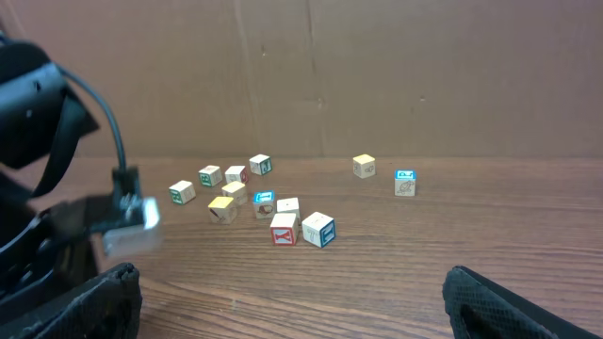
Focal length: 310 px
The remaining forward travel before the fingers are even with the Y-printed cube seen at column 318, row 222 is 252 millimetres.
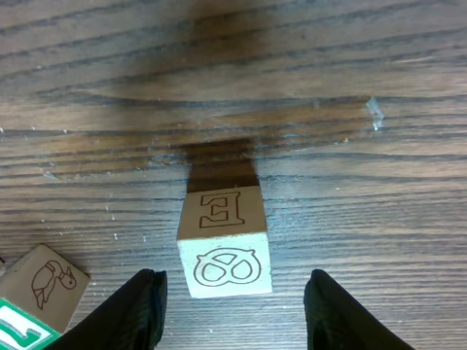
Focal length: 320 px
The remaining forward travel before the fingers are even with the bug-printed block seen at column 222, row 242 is 13 millimetres.
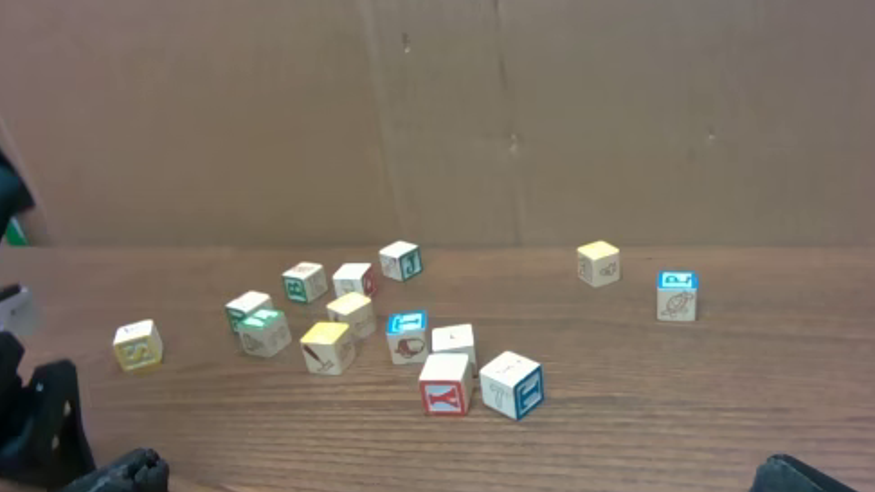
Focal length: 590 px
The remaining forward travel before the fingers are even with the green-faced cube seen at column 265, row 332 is 355 millimetres.
